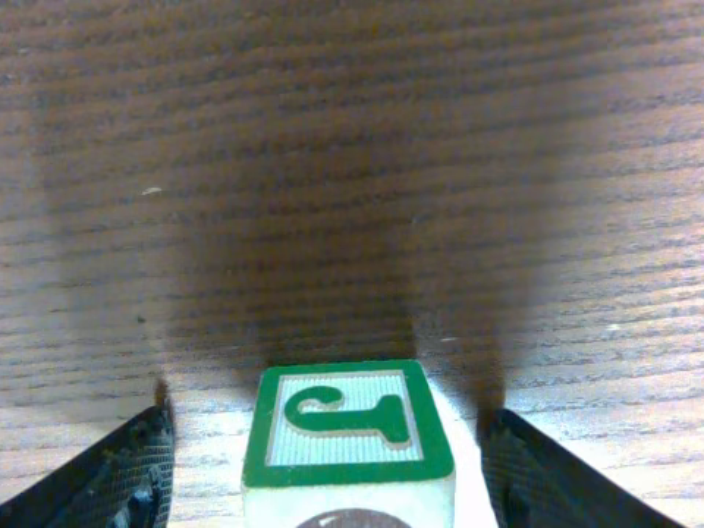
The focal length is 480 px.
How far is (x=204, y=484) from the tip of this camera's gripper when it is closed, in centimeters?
3.0

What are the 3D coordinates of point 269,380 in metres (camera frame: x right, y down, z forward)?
(-0.015, 0.021, 0.085)

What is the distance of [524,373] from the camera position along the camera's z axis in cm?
9.3

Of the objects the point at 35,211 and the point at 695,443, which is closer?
the point at 35,211

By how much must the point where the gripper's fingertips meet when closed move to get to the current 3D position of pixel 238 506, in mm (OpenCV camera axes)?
(-19, 19, 7)

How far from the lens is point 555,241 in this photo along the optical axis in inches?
3.32

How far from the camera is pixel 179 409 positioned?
9.3 centimetres

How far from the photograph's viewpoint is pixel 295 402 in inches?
3.09

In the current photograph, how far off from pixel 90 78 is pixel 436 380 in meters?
0.079

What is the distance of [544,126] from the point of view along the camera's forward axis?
0.077 metres

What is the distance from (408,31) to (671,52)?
4.0 cm

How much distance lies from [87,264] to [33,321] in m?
0.017

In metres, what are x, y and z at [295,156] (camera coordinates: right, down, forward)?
(-0.009, -0.017, 0.077)

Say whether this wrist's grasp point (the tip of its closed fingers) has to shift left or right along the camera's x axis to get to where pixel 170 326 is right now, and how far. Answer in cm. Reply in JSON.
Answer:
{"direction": "left", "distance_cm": 2.8}

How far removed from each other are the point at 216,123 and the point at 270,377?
4.5cm

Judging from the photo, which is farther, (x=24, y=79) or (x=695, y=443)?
(x=695, y=443)

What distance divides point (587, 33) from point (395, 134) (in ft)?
0.105

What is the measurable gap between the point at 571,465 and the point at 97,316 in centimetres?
8.3

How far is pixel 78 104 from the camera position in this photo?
72mm

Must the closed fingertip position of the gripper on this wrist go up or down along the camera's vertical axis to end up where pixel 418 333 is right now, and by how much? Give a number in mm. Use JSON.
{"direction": "up", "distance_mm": 21}

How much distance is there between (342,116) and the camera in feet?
0.246

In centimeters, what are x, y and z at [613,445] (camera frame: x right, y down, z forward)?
(5.4, 3.8, 10.1)

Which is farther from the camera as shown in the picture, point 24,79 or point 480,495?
point 480,495

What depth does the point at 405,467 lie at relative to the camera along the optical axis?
0.065 meters

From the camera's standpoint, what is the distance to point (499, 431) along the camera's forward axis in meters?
0.089
